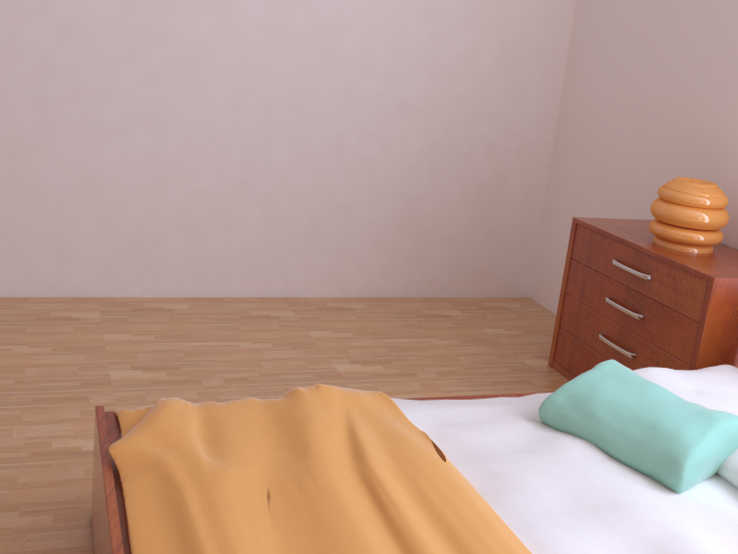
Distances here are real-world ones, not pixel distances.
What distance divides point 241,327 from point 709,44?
84.3 inches

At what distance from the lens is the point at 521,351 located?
3737 mm

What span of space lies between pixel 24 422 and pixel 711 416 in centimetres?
192

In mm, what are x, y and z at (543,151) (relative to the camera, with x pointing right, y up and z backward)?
(858, 616, -4326)

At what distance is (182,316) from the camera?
3.70 metres

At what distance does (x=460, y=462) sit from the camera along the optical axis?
6.72ft

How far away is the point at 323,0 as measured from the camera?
3.76 metres

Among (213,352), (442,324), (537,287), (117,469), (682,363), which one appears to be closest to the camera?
(117,469)

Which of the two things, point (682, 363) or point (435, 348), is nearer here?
point (682, 363)

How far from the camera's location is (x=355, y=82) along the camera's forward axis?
12.8 feet

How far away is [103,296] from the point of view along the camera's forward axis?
12.5 ft

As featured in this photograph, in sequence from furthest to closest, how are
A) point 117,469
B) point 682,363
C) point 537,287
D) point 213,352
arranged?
point 537,287 → point 213,352 → point 682,363 → point 117,469

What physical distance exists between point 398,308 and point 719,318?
1.67 m

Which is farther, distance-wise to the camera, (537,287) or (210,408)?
(537,287)

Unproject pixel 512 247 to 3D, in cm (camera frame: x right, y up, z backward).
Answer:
(72, 15, -443)

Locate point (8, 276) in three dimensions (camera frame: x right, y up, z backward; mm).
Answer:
(-1490, 3, -3666)

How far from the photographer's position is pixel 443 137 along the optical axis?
413cm

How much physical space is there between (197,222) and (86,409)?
1.27m

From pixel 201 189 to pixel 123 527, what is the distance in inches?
91.2

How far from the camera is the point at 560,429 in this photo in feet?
7.28

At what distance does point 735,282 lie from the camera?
2.74 meters

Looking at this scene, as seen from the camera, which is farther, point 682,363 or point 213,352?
point 213,352

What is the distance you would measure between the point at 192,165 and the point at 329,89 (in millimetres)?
686
